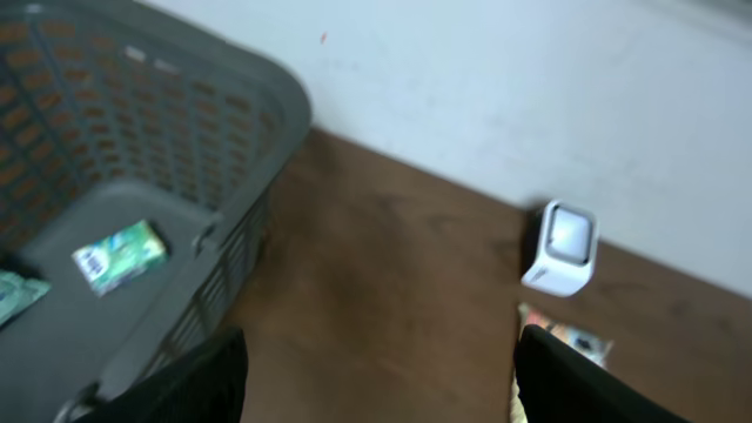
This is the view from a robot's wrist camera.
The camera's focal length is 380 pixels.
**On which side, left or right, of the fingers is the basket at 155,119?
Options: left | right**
left

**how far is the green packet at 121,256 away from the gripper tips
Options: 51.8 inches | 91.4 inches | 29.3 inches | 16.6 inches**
16.6 inches

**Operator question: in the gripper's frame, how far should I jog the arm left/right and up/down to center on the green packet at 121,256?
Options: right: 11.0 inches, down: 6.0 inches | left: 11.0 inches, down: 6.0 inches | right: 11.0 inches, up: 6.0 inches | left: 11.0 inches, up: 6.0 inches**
left: 11.0 inches, down: 6.0 inches

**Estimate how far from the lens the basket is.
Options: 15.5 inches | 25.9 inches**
15.5 inches

